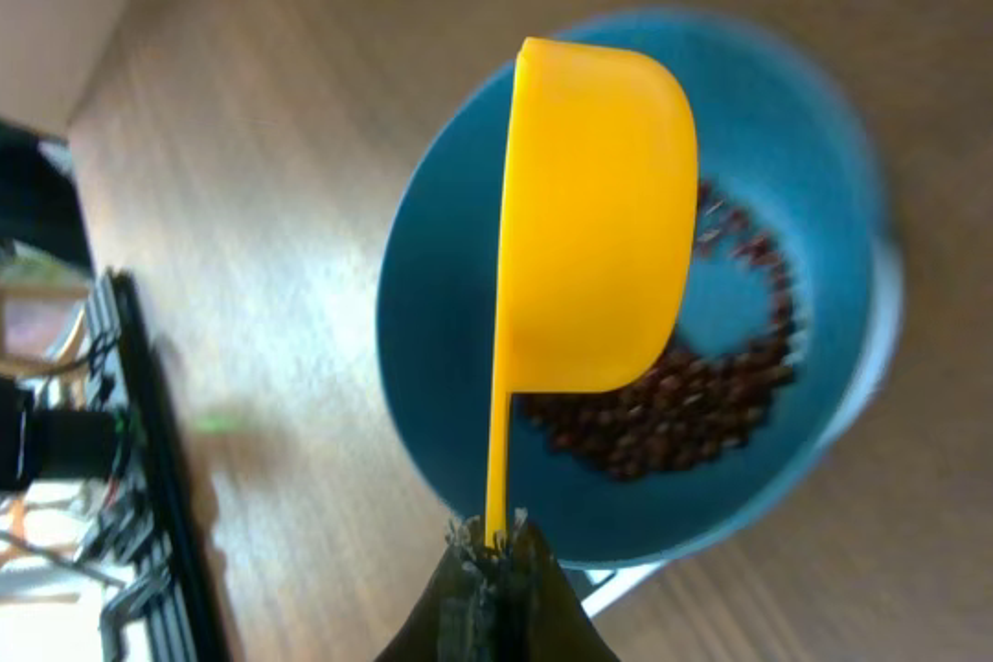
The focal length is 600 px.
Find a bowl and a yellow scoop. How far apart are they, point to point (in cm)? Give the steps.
Bowl: pixel (780, 136), depth ≈ 18.2 cm
Yellow scoop: pixel (600, 157), depth ≈ 9.6 cm
Difference across the image ≈ 7.5 cm
Depth difference = 18.2 - 9.6 = 8.6 cm
Distance = √(difference across the image² + depth difference²) = √(7.5² + 8.6²) = 11.4 cm
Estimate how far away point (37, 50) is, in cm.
74.9
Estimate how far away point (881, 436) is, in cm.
21.6
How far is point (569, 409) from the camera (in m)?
0.242
